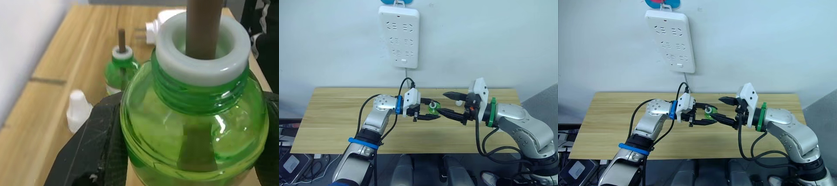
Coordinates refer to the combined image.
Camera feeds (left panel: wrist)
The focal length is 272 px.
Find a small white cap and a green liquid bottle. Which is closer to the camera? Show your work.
Small white cap: at (77, 107), depth ≈ 24.1 cm
Green liquid bottle: at (193, 128), depth ≈ 6.7 cm
Compare the depths: 6.7 < 24.1
Answer: green liquid bottle
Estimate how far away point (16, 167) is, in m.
0.230
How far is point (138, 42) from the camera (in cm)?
39.6
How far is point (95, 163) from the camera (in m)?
0.060
